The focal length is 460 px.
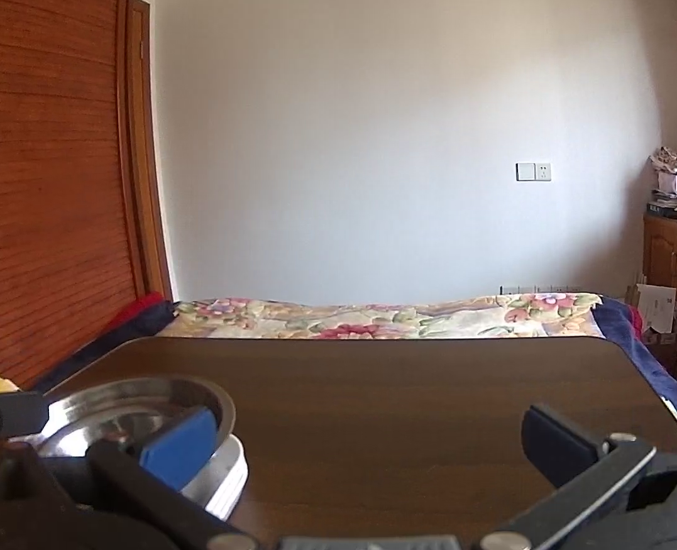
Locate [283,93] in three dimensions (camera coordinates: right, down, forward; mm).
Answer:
(-257, -813, 1907)

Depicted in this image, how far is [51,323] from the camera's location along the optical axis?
92.8 cm

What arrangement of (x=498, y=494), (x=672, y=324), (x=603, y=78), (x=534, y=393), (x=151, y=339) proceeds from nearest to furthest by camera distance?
(x=498, y=494) < (x=534, y=393) < (x=151, y=339) < (x=672, y=324) < (x=603, y=78)

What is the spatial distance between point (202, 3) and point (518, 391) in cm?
225.9

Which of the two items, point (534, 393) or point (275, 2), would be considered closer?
point (534, 393)

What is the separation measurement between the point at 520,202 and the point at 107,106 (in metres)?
1.608

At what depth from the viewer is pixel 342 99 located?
1866 mm

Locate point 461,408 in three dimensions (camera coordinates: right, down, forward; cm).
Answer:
(9.3, 10.3, 32.7)

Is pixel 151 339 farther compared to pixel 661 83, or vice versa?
pixel 661 83

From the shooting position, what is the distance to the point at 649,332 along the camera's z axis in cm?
144.0

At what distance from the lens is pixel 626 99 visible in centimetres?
159.1

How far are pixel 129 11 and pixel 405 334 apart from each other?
1285mm

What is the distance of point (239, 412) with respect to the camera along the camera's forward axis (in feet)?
1.169

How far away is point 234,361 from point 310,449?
0.625ft

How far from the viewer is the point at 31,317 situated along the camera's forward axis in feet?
2.840

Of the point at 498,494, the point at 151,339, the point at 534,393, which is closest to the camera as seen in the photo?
the point at 498,494

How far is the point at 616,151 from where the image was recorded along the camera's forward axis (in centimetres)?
165.8

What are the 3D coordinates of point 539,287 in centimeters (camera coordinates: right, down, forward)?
(89.2, 4.9, 187.4)

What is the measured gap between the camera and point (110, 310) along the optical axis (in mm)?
1147

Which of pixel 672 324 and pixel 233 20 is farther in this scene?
pixel 233 20

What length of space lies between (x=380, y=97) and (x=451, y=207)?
0.565 metres

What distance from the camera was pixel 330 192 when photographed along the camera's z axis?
1.969 m

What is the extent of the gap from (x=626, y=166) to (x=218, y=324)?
1.765 meters
